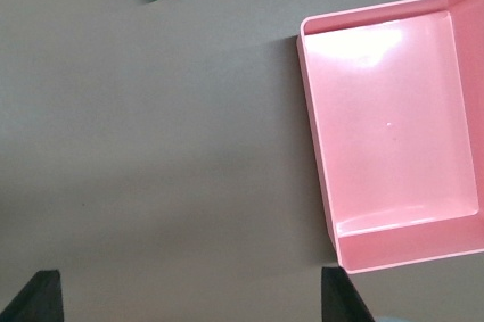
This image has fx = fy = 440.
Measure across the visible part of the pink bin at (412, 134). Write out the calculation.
True span ≈ 32.5 cm
Opposite edges: (395, 2), (438, 259)
Span in pixels = √((438 - 395)² + (259 - 2)²) = 261 px
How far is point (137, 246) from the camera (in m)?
0.650
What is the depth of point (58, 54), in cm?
63.5
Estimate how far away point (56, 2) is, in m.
0.630
